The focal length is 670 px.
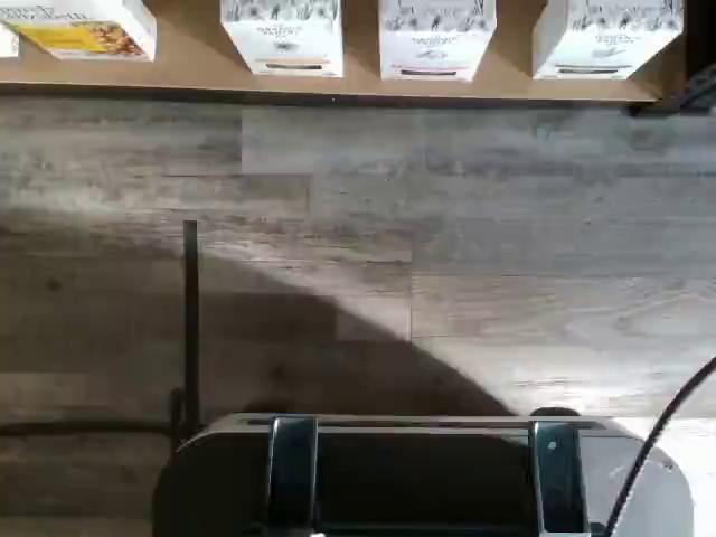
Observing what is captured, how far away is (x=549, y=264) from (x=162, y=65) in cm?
59.3

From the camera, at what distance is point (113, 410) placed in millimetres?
971

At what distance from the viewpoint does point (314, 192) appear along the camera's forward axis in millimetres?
965

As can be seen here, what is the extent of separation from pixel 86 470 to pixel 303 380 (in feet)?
1.100

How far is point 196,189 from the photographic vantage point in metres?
0.970

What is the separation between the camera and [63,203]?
97.4cm

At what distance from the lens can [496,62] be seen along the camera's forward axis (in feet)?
2.920

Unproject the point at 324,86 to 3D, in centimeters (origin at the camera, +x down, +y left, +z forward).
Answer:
(-25.7, 5.7, 89.6)

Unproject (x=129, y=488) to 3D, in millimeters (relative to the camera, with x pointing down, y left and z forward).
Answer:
(296, 340, 969)

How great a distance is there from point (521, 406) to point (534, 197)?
29.6 centimetres

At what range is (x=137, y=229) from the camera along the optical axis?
3.188ft

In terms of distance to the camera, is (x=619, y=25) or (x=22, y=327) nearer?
(x=619, y=25)

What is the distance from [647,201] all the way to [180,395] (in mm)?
715

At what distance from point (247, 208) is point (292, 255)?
9.3cm

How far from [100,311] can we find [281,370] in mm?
273

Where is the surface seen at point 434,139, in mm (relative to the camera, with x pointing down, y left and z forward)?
(-202, -96, 962)

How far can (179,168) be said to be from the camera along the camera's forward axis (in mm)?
970

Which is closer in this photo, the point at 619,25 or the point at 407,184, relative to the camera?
the point at 619,25

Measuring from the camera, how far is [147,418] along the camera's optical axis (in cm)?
96.9

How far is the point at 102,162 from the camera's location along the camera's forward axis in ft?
3.192
